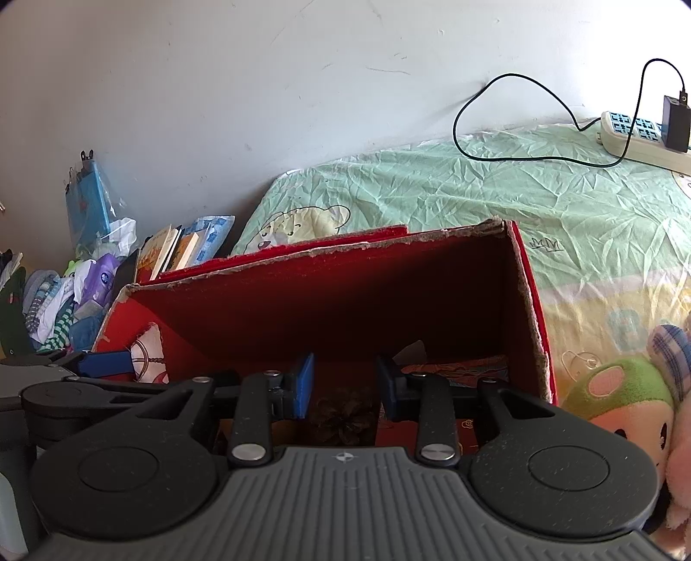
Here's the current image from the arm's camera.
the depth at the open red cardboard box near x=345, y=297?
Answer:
Approximately 195 millimeters.
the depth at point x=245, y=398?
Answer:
Approximately 76 millimeters.
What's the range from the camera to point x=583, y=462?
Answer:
Point x=583, y=462 sits about 43 millimeters away.
